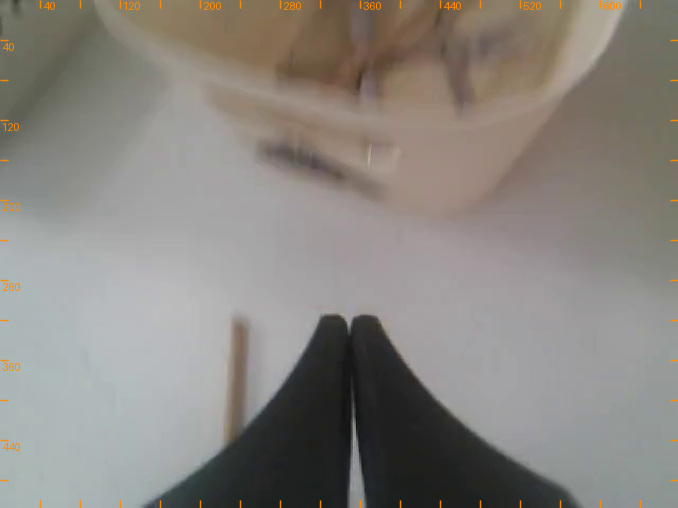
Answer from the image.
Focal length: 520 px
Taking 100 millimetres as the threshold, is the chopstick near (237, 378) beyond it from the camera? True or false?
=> true
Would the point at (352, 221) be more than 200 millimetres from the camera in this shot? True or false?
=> true
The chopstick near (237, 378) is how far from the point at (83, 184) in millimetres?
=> 151 millimetres
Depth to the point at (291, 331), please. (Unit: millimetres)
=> 276 millimetres
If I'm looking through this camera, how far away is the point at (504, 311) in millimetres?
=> 275 millimetres
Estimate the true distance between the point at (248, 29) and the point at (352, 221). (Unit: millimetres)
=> 123 millimetres
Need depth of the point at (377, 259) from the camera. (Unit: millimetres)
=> 288 millimetres
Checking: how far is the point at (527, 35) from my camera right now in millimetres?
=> 327 millimetres
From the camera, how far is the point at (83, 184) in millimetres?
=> 315 millimetres
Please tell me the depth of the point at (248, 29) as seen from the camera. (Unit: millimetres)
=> 294 millimetres
